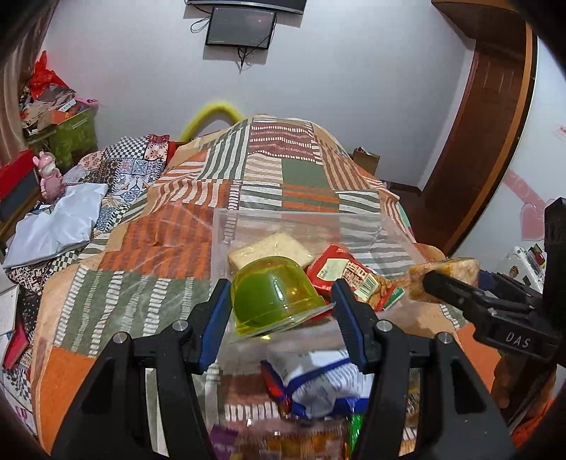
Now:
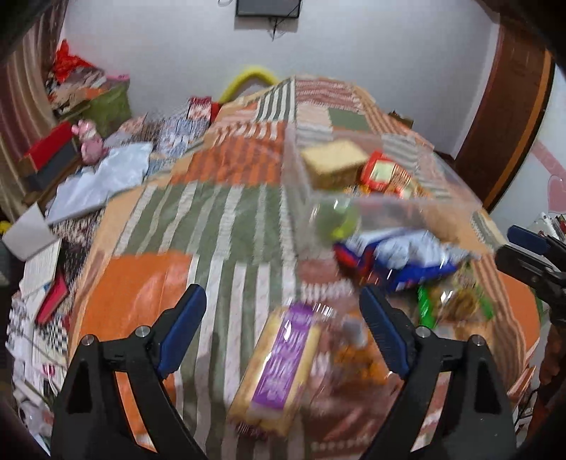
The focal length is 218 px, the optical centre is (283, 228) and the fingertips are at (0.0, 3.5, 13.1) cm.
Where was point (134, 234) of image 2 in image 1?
[69, 323]
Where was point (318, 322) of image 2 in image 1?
[240, 446]
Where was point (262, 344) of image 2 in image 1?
out of view
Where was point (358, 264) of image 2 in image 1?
[282, 396]
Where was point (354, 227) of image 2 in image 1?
[281, 351]
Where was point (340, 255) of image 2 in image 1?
[266, 377]
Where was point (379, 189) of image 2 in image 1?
[327, 288]
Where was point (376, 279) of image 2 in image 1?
[296, 419]
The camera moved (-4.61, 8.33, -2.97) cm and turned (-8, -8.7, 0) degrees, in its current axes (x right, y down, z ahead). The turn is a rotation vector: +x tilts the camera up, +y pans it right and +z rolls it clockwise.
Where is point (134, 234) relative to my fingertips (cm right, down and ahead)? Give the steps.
Same point in image 1: (69, 323)
Lens distortion: too large to triangulate
Depth by eye ~ 22.3 cm
Right of the camera ~ -18.5 cm
Down from the camera ~ 0.7 cm
From the fingertips = (right, down, depth) - fingertips = (-18.5, 0.7, 22.3) - (0.0, 3.5, 13.1) = (-18.5, -2.8, 9.2) cm
Would the fingertips close on that exact spot? no
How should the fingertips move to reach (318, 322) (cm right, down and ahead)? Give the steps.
Same point in image 1: (240, 446)
Lens distortion: too large to triangulate
Depth by eye ~ 16.9 cm
Right of the camera ~ 2.9 cm
Down from the camera ~ 7.9 cm
From the fingertips = (right, down, depth) - fingertips = (2.9, 7.9, 16.9) - (0.0, 3.5, 13.1) = (2.9, 4.4, 3.8) cm
Would the fingertips close on that exact spot? no
